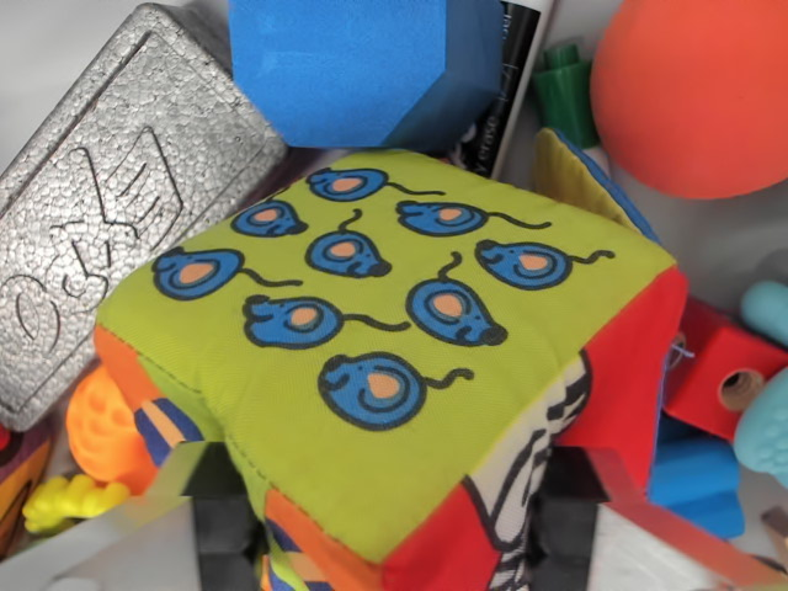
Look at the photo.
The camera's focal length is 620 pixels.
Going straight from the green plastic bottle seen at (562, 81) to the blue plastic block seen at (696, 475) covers 123 mm.
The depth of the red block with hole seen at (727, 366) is 181 mm.
